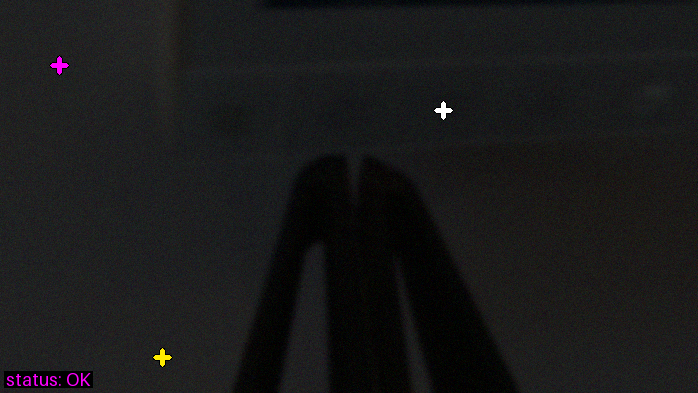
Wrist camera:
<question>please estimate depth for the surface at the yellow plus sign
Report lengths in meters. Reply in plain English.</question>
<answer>Approximately 0.165 m.</answer>
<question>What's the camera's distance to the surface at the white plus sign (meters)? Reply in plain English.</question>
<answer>Roughly 0.114 m from the viewpoint.</answer>
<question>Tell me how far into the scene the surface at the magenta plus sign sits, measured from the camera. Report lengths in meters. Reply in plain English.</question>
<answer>It's 0.110 m away.</answer>
